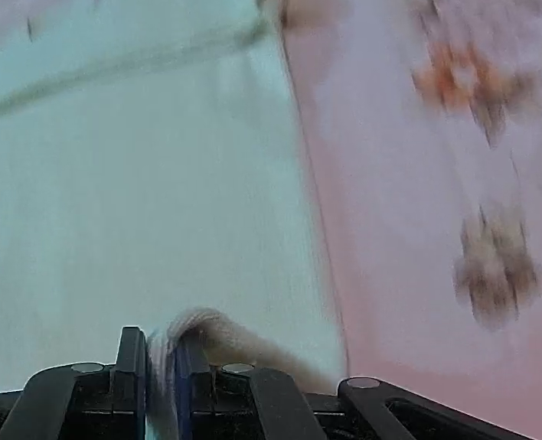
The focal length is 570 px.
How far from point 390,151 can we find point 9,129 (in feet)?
1.039

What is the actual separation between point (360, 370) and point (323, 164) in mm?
129

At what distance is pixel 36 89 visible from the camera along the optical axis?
47.5 centimetres

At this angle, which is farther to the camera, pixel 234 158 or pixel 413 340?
pixel 234 158

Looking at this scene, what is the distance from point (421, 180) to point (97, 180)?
0.680 feet

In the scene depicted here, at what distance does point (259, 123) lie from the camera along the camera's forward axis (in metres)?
0.361

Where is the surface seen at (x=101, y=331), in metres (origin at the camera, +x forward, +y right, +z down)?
(0.282, -0.086, 0.058)

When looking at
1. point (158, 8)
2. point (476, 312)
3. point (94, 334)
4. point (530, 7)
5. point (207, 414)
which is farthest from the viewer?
point (158, 8)

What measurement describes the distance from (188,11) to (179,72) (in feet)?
0.318

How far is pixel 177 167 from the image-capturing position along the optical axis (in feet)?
1.158

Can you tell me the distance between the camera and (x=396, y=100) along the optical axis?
345 mm

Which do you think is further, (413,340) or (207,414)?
(413,340)

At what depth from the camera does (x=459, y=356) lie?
23.2 cm

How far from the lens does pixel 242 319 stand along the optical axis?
0.883 ft

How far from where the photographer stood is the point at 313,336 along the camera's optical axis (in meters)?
0.253

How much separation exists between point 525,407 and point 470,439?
0.157m

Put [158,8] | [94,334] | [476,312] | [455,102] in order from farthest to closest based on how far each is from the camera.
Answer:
[158,8] → [455,102] → [94,334] → [476,312]

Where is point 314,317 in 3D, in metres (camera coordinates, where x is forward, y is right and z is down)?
(0.260, 0.020, 0.044)

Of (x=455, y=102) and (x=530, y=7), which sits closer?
(x=455, y=102)

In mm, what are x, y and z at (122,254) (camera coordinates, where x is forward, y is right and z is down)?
(316, -84, 20)

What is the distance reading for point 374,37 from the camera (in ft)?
1.293

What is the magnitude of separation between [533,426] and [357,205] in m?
0.145

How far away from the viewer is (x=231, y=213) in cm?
31.5
